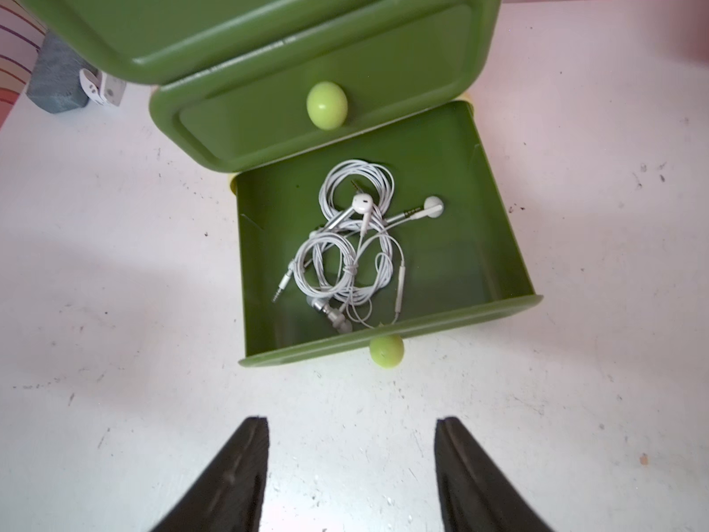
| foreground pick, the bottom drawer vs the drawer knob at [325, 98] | drawer knob |
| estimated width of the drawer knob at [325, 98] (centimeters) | 2.3 |
